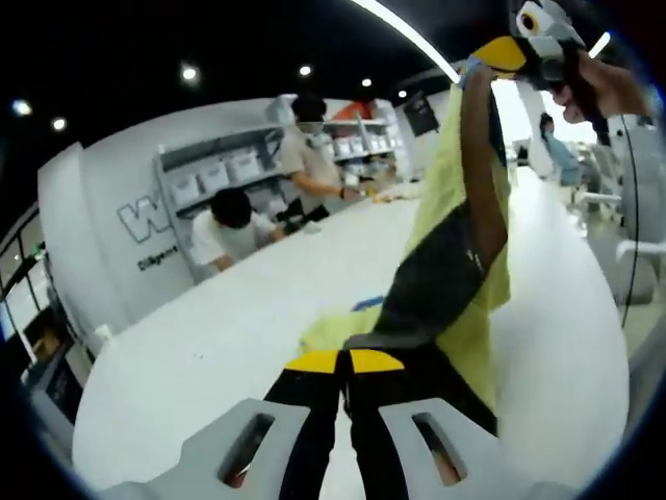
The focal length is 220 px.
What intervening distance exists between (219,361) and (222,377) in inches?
1.46

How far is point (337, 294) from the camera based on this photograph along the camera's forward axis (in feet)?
1.07

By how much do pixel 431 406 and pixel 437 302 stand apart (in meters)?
0.05

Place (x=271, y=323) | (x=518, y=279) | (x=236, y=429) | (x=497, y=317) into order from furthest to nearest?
(x=271, y=323) → (x=518, y=279) → (x=497, y=317) → (x=236, y=429)

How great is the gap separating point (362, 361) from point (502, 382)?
12.7 cm

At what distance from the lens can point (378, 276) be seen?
13.04 inches

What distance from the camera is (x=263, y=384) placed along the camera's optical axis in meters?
0.20

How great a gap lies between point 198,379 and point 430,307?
0.30 meters

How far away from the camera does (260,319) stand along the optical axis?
12.81 inches

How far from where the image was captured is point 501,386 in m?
0.11

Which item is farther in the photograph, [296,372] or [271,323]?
[271,323]

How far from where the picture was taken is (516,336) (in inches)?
5.47

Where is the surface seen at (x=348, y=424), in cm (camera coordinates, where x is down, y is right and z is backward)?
(13.6, 0.8, -13.5)

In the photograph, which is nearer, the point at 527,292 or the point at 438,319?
the point at 438,319

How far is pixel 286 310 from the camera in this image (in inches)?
12.87

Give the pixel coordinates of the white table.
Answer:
(199, 333)

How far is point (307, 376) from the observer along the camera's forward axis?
0.08m

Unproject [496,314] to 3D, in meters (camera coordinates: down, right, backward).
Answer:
(0.063, 0.159, -0.174)
